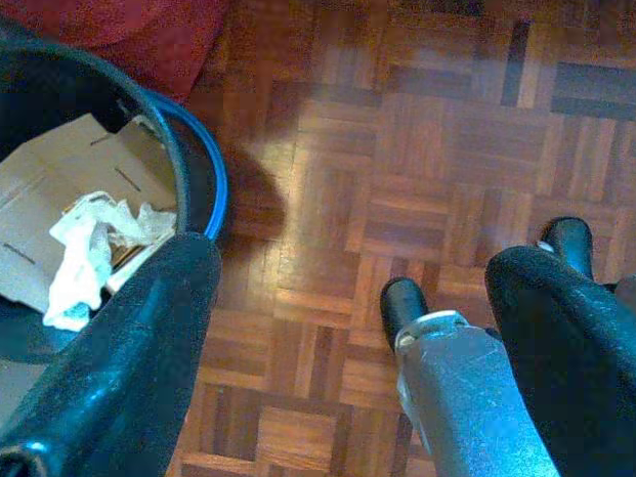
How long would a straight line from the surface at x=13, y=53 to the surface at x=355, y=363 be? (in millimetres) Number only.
568
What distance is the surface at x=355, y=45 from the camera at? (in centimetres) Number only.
62.5
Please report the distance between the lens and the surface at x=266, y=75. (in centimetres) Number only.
63.8
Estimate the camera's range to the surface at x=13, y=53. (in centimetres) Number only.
38.2
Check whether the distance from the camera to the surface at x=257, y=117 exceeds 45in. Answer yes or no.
No
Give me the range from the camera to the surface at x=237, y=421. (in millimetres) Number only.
682
